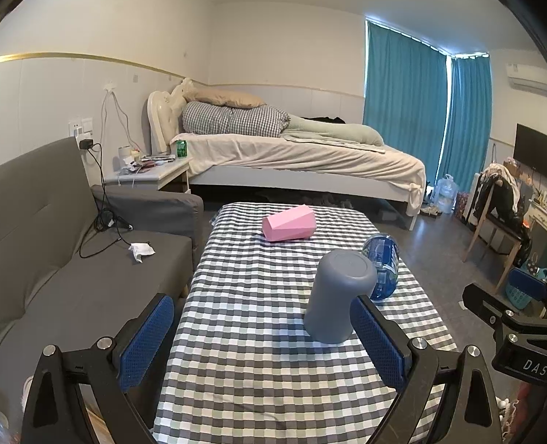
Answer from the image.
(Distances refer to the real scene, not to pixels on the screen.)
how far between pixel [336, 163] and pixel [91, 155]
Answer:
150.8 cm.
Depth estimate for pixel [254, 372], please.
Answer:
20.2 cm.
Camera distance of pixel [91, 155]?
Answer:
81.5 cm.
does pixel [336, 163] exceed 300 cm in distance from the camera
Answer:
No.
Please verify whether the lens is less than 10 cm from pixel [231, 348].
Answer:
No.
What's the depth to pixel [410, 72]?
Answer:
232.1 cm.
